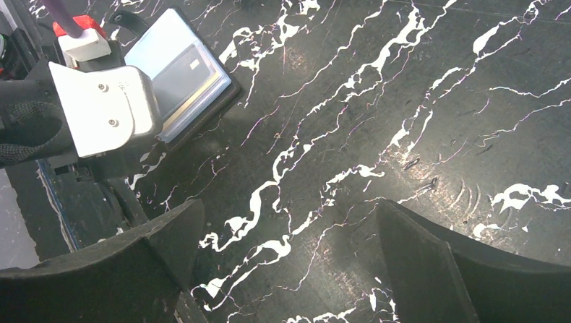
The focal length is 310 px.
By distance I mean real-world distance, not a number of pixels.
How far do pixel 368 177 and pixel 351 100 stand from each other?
0.070m

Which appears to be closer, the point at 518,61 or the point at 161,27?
the point at 518,61

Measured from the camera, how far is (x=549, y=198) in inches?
8.24

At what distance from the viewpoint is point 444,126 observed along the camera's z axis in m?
0.243

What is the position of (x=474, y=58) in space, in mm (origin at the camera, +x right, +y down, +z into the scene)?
(151, -82, 245)

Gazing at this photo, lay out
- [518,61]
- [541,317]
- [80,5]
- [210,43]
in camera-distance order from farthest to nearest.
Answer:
[80,5], [210,43], [518,61], [541,317]

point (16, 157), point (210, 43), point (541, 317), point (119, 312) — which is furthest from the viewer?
point (210, 43)

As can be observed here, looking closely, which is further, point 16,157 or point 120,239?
point 16,157

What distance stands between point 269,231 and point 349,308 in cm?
9.2

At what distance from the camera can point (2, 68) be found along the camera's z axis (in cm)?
48.0

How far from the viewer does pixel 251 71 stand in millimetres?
321

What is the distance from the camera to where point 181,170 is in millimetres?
329

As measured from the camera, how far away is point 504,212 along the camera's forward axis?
217 millimetres

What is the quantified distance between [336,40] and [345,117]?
0.077m

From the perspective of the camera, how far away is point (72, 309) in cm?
6.2

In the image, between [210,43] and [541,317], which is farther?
[210,43]

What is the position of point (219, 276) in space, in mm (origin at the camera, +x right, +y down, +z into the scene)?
(-61, 107, 290)

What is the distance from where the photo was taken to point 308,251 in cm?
26.4

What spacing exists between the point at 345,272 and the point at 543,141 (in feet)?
0.571

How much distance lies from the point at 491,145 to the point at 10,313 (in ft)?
0.883

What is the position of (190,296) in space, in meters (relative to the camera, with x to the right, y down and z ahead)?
(-0.090, 0.129, 0.298)

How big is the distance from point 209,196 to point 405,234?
0.232 meters

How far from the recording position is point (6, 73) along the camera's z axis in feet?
1.586
